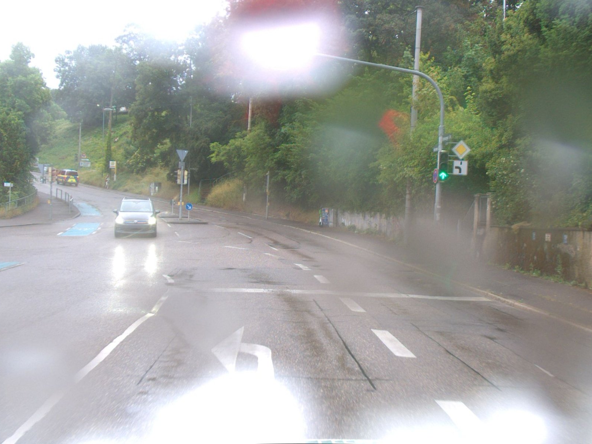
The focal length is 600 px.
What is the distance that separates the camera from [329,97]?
143ft

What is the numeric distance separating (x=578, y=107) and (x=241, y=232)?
18.8 meters

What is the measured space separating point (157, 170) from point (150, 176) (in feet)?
5.50

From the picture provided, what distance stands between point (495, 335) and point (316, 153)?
2797 cm

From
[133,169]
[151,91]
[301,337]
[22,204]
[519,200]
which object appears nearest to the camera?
[301,337]

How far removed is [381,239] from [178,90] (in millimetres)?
40459

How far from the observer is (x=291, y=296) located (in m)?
11.0

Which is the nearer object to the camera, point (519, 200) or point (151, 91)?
point (519, 200)

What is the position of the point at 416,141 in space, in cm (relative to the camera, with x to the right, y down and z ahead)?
(456, -291, 2260)

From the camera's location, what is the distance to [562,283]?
13905 mm

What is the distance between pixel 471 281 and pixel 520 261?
3.19m

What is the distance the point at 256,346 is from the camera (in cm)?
683

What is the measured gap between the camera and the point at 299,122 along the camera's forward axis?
3988 cm

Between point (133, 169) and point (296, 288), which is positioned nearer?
point (296, 288)

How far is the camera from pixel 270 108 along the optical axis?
137 feet

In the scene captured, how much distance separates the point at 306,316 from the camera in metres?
9.08

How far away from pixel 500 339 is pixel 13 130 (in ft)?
132

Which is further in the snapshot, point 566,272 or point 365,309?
point 566,272

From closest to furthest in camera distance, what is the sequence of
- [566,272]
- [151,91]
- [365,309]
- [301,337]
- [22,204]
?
[301,337] → [365,309] → [566,272] → [22,204] → [151,91]

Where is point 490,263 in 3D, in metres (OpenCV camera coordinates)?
(5.88, 1.19, 17.95)

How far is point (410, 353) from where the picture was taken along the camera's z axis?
6922 mm

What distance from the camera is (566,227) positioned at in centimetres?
1415

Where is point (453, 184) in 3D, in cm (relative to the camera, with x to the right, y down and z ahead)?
(576, -132, 2185)
